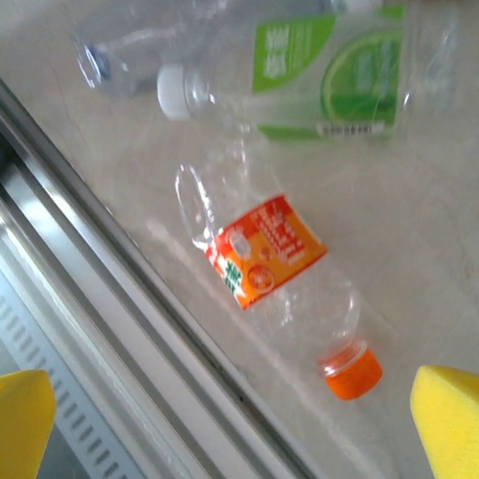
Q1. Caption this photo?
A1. Clear plastic bottles lie on a pale surface beside a metal track, seen between a gripper's fingertips.

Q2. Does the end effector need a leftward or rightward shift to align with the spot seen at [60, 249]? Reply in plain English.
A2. The answer is left.

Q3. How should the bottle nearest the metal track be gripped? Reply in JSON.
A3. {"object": "clear plastic bottle", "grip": "across the middle of the body", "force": "gentle", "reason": "thin plastic crushes easily"}

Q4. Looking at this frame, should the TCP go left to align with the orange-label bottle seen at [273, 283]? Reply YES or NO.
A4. NO

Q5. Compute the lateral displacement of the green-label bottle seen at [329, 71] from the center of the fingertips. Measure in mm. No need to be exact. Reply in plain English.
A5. 49mm right.

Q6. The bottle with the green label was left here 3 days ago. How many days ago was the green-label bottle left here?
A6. The green-label bottle was left here 3 days ago.

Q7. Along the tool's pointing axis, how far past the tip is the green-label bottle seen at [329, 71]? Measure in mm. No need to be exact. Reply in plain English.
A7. About 140mm, forward only.

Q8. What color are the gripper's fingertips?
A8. The gripper's fingertips are yellow.

